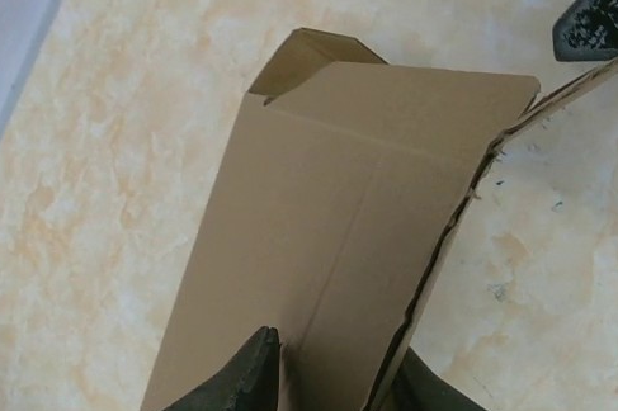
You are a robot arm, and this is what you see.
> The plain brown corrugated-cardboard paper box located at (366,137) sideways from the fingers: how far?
Right: 0.01 m
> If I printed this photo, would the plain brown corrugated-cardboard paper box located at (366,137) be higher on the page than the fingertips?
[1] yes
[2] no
1
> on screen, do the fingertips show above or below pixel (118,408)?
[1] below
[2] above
2
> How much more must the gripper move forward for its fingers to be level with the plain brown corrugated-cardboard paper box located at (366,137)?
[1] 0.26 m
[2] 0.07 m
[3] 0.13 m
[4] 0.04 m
4
